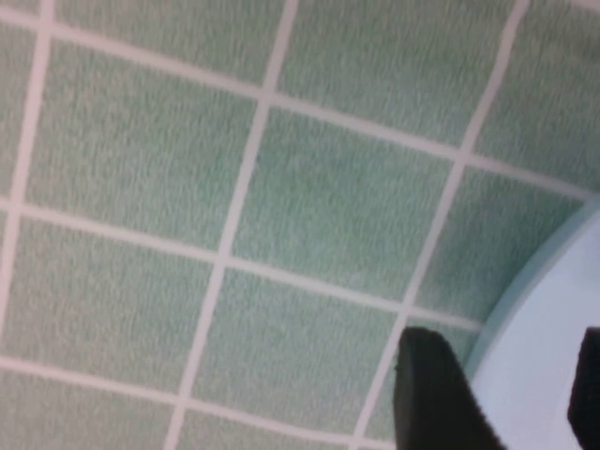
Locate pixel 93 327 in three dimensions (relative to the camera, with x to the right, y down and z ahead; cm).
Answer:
(-6.1, 2.9, 16.8)

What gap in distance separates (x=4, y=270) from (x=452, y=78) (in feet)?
0.442

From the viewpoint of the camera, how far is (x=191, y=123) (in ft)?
0.500

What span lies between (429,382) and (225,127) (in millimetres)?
91

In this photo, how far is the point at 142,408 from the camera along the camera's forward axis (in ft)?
0.574

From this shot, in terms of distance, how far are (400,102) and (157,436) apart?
12.3 centimetres

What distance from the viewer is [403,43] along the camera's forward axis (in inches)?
5.76

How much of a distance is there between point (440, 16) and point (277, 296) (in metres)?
0.086

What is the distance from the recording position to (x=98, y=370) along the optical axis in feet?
0.564

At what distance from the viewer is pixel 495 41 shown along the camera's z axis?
0.475 feet

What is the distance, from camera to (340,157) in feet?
0.503

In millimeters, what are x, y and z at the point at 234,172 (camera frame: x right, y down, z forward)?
(-18, -16, 156)

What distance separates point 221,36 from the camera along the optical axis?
14.8cm

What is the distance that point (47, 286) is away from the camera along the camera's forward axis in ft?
0.542
